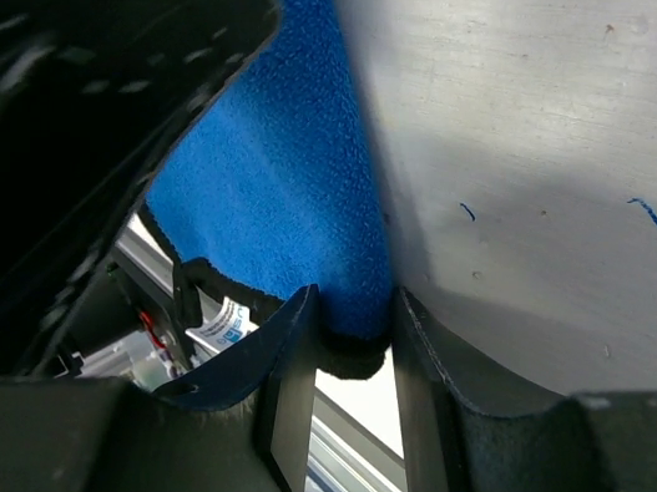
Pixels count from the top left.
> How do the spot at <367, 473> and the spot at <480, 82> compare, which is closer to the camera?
spot at <480, 82>
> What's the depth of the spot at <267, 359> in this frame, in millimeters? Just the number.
91
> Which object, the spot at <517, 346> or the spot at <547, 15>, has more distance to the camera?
spot at <517, 346>
